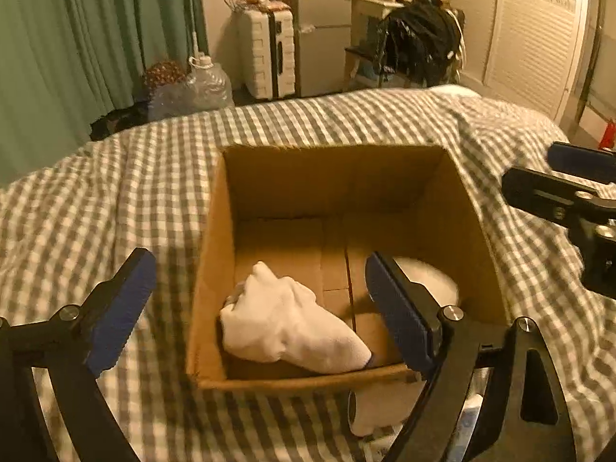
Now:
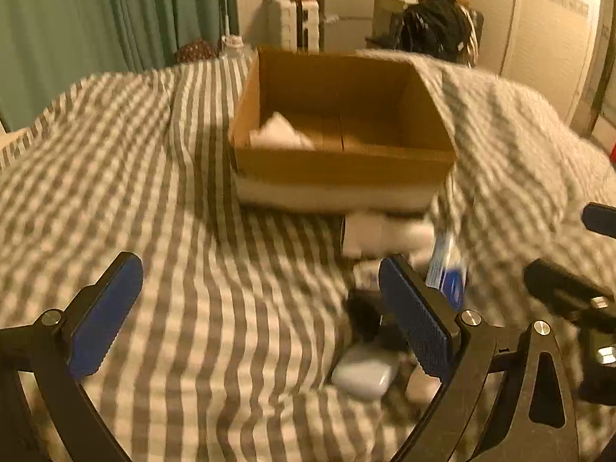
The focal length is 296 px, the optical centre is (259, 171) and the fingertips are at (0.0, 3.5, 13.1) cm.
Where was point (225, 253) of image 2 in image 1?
[211, 447]
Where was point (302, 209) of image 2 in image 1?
[299, 387]
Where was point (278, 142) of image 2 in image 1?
[261, 321]
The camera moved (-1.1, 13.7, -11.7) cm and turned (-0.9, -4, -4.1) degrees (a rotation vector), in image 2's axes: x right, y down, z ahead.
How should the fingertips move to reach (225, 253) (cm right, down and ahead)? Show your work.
Match in image 1: (211, 447)
Lens distortion: too large to triangulate
Depth ≈ 28.6 cm
Right of the camera ≈ -3.4 cm
Down from the camera ≈ 8.2 cm
Offset = (right, down, depth) − fingertips = (-3.4, 8.2, 28.6) − (0.0, 3.5, 13.1) = (-3.4, 4.7, 15.5) cm
Is that point where the fingertips would close? no
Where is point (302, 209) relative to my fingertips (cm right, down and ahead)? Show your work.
Match in image 1: (299, 387)
Lens distortion: too large to triangulate
Depth ≈ 30.7 cm
Right of the camera = (x − centre x) × depth / focal length = (302 − 259) × 30.7 / 296 = 4.5 cm
Down from the camera = (y − centre y) × depth / focal length = (209 − 171) × 30.7 / 296 = 3.9 cm
Offset = (right, down, depth) − fingertips = (4.5, 3.9, 30.7) − (0.0, 3.5, 13.1) = (4.5, 0.4, 17.6) cm
Is that point where the fingertips would close? no
